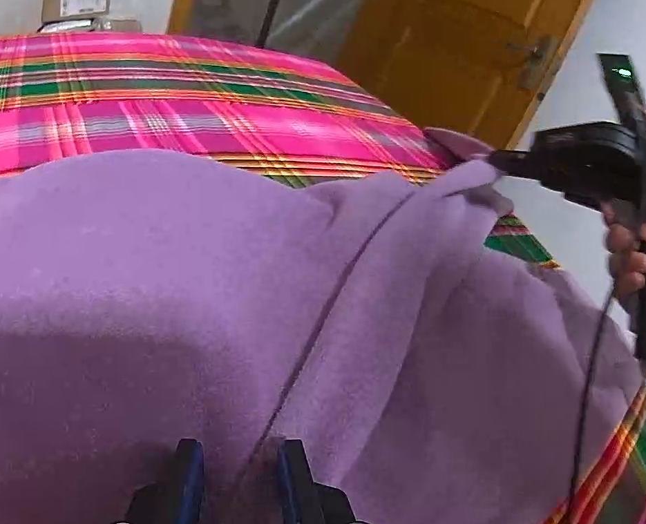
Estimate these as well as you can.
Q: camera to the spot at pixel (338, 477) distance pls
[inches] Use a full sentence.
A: The range from the camera to the spot at pixel (338, 477) is 5.0 inches.
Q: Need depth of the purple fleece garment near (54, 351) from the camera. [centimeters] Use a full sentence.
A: The z-distance from the camera to the purple fleece garment near (54, 351) is 10.5 centimeters.
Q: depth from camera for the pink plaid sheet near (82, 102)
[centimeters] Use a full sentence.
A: The pink plaid sheet near (82, 102) sits 29.0 centimeters from the camera.
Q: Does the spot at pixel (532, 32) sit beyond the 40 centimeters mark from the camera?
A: yes
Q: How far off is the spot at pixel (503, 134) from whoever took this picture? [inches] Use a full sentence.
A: Seen from the camera, the spot at pixel (503, 134) lies at a depth of 43.5 inches.
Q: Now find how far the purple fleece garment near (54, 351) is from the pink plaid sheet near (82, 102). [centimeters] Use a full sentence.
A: Measured point to point, the pink plaid sheet near (82, 102) and the purple fleece garment near (54, 351) are 26.8 centimeters apart.
